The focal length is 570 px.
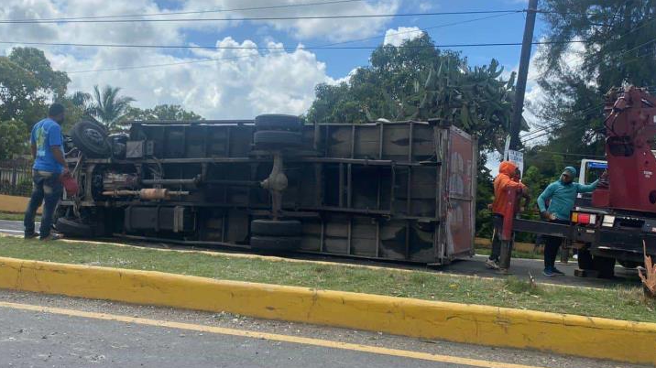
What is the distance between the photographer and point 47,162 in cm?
732

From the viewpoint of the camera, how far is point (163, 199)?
908cm

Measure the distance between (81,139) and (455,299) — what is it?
22.7 ft

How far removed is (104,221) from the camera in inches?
395

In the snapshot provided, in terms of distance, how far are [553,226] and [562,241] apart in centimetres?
170

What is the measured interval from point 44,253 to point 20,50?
111 feet

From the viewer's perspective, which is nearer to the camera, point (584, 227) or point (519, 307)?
point (519, 307)

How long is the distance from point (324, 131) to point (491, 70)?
6.86m

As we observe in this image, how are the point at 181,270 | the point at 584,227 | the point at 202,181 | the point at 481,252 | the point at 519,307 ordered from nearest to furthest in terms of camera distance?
the point at 519,307 < the point at 181,270 < the point at 584,227 < the point at 202,181 < the point at 481,252

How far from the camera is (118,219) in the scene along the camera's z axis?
10194mm

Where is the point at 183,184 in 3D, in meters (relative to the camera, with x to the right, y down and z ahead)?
(-2.33, 0.01, 9.23)

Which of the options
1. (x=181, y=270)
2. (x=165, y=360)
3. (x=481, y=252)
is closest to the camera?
(x=165, y=360)

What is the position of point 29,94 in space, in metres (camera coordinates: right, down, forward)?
(-16.76, -5.02, 31.91)

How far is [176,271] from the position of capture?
564cm

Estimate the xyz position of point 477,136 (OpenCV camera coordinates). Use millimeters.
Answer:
(3710, -1170, 14279)

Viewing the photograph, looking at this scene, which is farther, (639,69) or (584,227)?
(639,69)

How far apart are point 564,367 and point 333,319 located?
1748 millimetres

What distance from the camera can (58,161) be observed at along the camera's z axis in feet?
23.9

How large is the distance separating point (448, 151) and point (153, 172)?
16.0ft

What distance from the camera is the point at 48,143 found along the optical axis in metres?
7.25

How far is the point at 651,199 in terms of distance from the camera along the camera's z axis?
7804 millimetres

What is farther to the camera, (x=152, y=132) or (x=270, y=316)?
(x=152, y=132)

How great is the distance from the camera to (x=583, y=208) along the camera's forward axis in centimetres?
828
